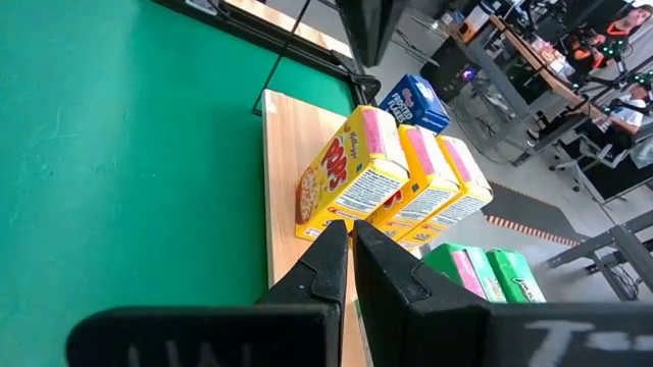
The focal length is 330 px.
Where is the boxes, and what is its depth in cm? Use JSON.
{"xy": [352, 184], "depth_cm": 26.6}
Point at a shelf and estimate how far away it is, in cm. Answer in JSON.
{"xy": [281, 219], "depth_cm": 33.0}
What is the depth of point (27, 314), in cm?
22.4
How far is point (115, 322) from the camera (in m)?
0.034
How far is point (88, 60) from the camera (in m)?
0.387
